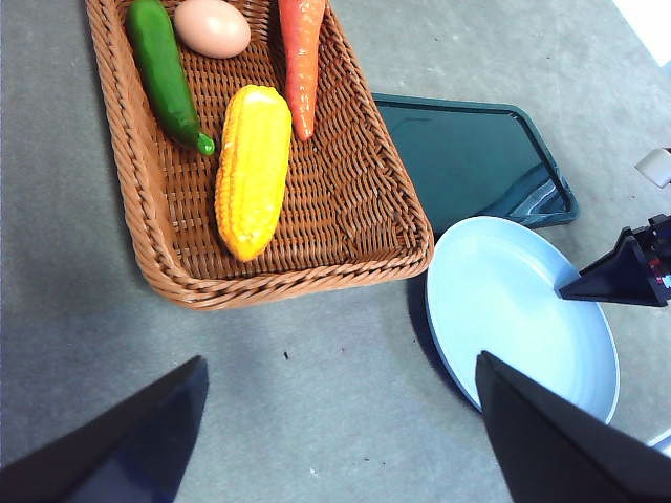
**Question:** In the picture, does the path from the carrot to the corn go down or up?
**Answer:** down

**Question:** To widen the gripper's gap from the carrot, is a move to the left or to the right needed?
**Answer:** right

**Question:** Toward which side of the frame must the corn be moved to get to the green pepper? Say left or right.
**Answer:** left

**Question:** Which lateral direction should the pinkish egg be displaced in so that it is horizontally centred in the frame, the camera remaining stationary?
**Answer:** right

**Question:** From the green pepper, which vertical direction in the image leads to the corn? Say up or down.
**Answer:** down

